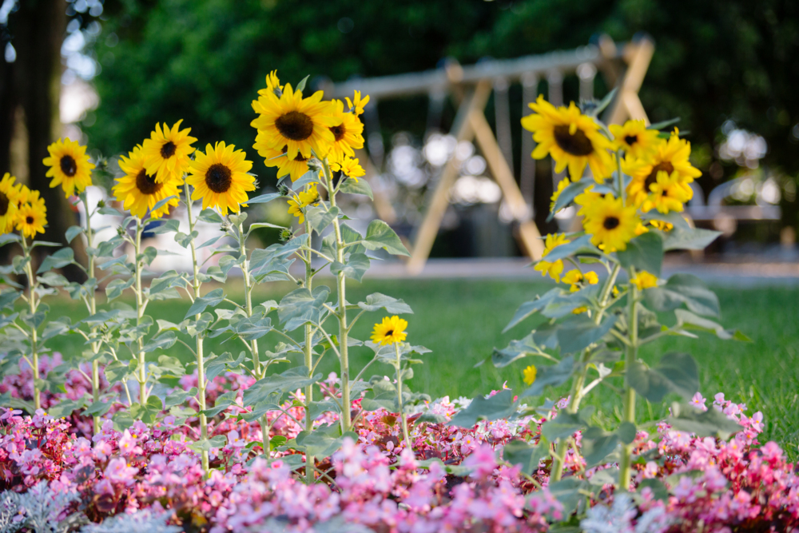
- I want to know how far the sunflower at (x=569, y=139) is from the camera. Measure in metres.
= 1.57
- Is point (x=681, y=449) more distant from the camera than 1 m?
= Yes
- Which is nearer to the camera, would you say: point (x=77, y=183) or the green leaf at (x=279, y=384)?
= green leaf at (x=279, y=384)
- Depth reading at point (x=154, y=192) (metres)?
= 2.15
